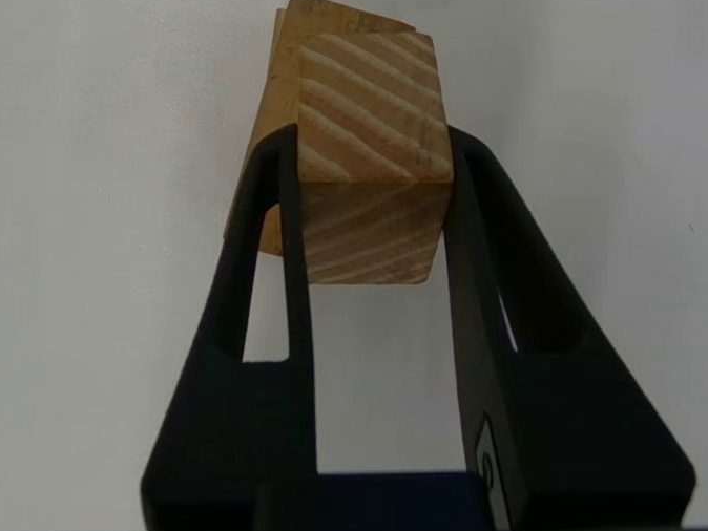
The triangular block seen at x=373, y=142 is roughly 2.6cm across.
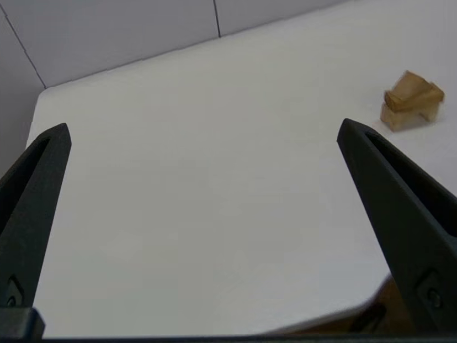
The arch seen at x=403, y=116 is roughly 7.7cm across.
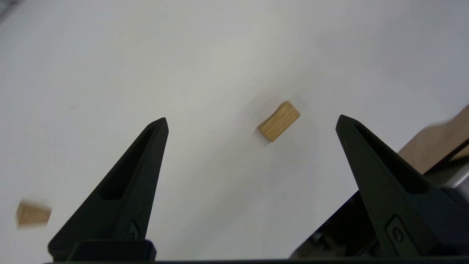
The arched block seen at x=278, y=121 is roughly 3.0cm across.
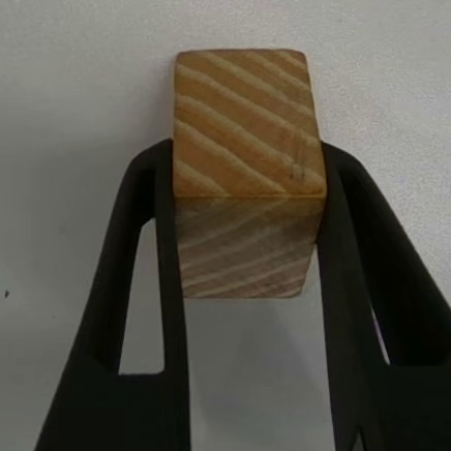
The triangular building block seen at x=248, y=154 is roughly 2.5cm across.
